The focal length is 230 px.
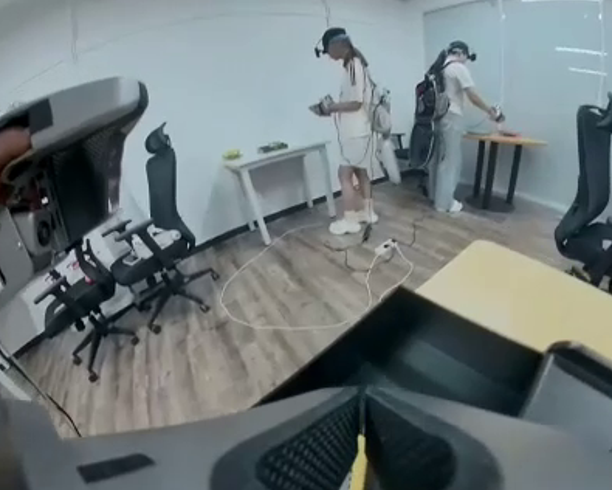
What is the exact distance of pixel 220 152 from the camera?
7.306 ft

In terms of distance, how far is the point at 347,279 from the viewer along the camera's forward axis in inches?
58.32

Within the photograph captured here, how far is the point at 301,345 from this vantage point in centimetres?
112.4

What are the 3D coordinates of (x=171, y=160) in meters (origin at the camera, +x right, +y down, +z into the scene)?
(-0.827, -0.514, 1.368)

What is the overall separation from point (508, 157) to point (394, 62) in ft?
5.988

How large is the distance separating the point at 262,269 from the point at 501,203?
2.432m

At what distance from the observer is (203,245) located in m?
2.437

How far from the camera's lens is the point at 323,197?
9.511 feet

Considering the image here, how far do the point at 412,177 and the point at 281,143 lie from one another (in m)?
2.007

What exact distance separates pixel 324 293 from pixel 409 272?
564 millimetres

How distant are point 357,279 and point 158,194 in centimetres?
144.9

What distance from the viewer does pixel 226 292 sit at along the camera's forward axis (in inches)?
66.11

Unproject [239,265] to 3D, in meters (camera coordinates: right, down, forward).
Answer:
(-0.556, 0.167, 1.968)

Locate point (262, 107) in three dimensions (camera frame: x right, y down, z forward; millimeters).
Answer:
(-464, -1344, 2218)

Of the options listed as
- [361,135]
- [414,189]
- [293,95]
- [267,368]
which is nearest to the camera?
[267,368]

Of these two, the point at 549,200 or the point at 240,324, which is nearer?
the point at 240,324

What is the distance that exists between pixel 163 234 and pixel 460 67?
8.290 ft

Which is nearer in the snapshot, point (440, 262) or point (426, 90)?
point (440, 262)

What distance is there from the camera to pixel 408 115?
283.7 cm

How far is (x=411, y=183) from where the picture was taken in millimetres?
2890

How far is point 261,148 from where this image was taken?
2.226 meters

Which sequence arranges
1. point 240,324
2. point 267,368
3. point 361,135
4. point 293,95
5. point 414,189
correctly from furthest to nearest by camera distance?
point 414,189
point 293,95
point 361,135
point 240,324
point 267,368

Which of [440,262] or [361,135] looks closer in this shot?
[440,262]
